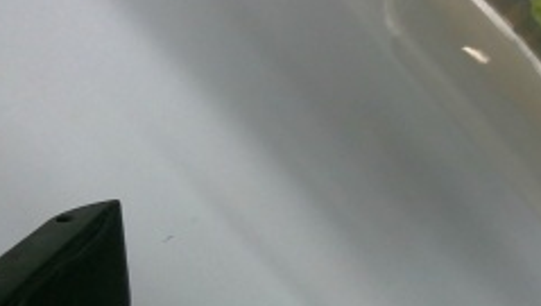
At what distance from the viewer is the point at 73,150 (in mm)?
305

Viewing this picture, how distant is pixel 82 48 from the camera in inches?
12.13

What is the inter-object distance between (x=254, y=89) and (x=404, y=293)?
149mm

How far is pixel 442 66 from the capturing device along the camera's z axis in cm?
28.6

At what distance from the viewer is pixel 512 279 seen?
0.27 meters

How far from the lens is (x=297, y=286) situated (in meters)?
0.29

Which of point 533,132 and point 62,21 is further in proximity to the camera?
point 62,21

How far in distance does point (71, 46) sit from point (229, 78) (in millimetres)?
98

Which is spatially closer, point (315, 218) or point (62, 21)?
point (315, 218)

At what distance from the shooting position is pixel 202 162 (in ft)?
0.97

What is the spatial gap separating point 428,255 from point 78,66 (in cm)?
23.7

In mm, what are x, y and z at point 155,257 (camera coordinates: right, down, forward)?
(-69, 63, 296)

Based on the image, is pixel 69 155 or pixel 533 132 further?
pixel 69 155

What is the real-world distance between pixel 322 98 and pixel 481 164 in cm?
10.1

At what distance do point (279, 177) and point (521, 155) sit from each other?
0.468ft

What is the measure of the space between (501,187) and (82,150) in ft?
0.82

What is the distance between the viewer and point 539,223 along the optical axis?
0.902 feet

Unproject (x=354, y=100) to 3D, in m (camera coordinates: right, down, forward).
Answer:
(0.050, -0.030, 0.290)

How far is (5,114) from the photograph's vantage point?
310mm

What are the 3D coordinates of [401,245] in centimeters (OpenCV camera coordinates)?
(7.8, 5.5, 28.2)

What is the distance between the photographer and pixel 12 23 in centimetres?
31.3
